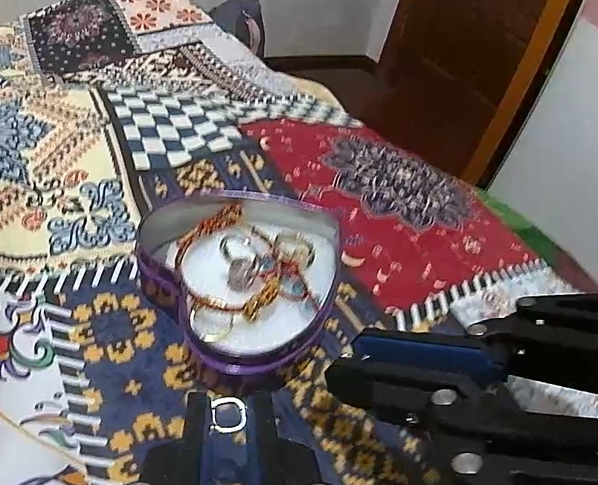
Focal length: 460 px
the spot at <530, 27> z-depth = 1.459 metres
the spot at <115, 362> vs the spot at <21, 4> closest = the spot at <115, 362>
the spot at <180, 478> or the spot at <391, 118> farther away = the spot at <391, 118>
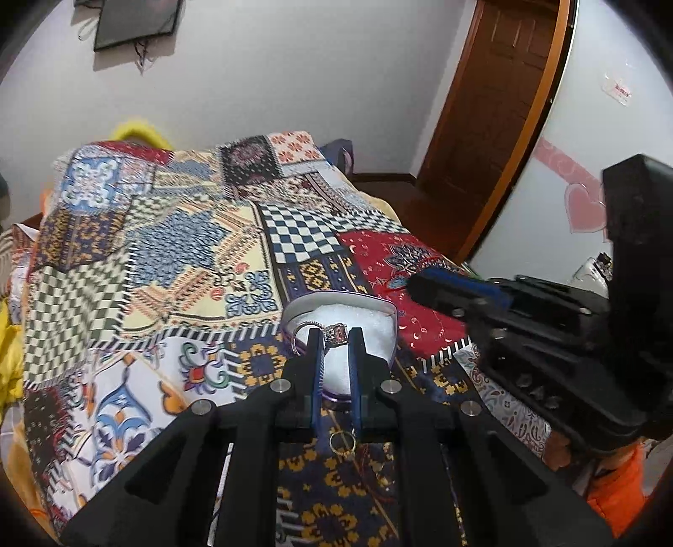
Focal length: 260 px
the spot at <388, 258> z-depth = 0.317 metres
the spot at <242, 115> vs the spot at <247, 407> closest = the spot at <247, 407>
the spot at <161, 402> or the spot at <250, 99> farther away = the spot at <250, 99>
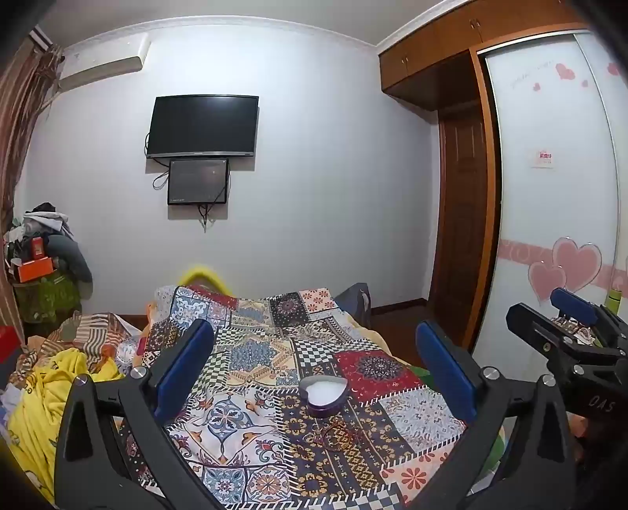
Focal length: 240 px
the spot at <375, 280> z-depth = 2.058 metres
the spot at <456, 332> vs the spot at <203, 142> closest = the spot at <203, 142>
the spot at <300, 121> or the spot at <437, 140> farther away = the spot at <437, 140>
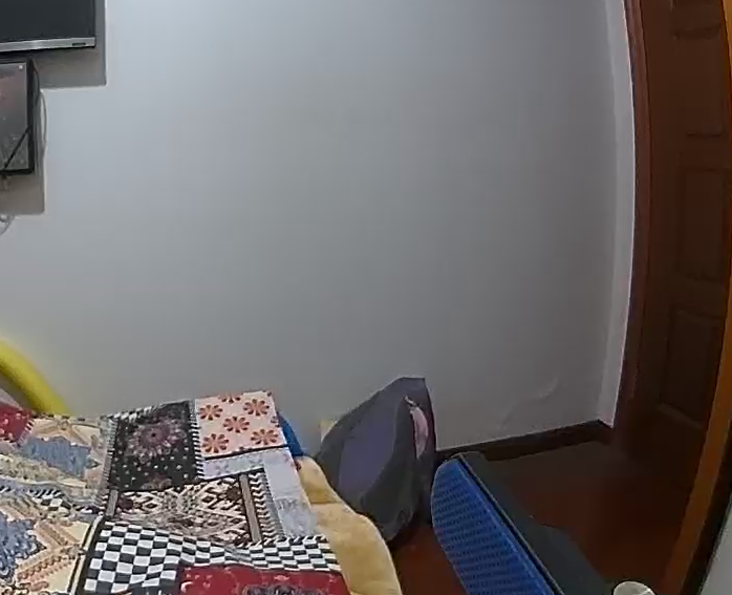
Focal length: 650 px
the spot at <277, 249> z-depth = 1.732 metres
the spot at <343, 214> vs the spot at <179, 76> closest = the spot at <179, 76>
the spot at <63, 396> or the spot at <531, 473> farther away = the spot at <531, 473>
